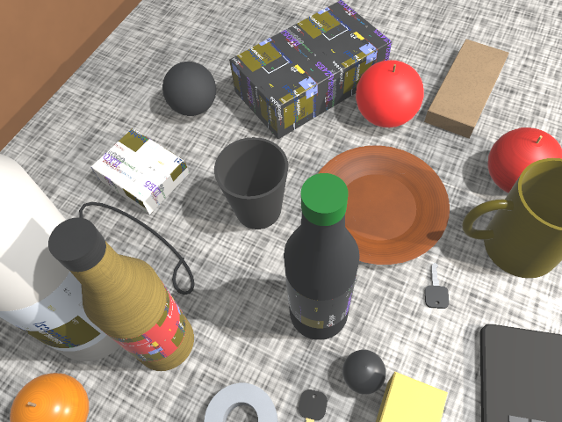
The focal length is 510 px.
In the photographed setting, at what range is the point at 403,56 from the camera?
69.4cm

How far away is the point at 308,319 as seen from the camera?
0.457 metres

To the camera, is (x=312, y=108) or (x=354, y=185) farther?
(x=312, y=108)

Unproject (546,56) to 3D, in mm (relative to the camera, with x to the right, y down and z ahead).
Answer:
(357, -207, 681)

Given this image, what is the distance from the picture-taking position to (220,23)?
745 mm

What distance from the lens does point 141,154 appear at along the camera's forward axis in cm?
59.8

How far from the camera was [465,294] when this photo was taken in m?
0.523

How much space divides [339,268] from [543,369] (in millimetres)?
245

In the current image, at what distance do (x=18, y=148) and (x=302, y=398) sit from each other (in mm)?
470

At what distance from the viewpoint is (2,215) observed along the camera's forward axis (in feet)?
1.021

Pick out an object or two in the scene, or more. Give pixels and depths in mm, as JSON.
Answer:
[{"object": "plate", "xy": [391, 203], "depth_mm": 576}, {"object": "box", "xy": [140, 170], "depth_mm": 586}, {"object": "bottle", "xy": [320, 260], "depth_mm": 366}]

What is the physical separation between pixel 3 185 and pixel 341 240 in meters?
0.223

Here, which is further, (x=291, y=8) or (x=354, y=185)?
(x=291, y=8)

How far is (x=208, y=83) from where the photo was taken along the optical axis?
0.618 metres

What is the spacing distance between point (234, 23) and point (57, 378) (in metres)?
0.531

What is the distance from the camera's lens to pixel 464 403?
471 millimetres

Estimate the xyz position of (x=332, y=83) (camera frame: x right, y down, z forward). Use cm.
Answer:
(6.2, -15.4, 61.6)

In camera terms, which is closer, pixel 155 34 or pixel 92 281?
pixel 92 281
